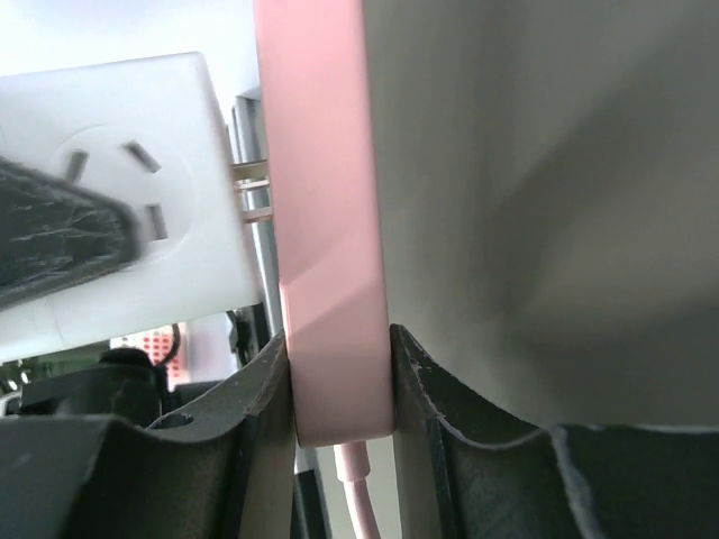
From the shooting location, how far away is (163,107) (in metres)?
0.090

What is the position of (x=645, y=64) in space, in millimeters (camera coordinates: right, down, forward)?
(64, -47, 97)

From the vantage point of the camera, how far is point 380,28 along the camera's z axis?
0.639ft

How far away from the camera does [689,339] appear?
90 millimetres

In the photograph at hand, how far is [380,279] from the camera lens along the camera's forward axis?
0.368 feet

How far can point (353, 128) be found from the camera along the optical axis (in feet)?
0.353

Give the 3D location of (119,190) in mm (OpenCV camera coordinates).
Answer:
(-49, -17, 89)

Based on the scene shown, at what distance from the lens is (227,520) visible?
6.3 centimetres

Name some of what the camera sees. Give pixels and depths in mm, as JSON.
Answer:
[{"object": "flat pink plug", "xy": [326, 225], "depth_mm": 108}, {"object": "cube", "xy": [124, 191], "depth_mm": 89}]

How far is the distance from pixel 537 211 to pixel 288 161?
2.76 inches

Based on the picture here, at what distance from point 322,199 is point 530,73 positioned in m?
0.071

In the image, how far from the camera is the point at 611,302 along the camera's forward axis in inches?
4.12

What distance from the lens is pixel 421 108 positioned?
0.555ft

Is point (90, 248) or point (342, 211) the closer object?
point (90, 248)

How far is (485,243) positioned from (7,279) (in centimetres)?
12.2

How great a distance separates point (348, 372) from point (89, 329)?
0.059m

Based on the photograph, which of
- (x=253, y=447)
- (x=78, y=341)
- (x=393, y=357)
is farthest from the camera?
(x=393, y=357)

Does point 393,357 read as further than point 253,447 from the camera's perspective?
Yes
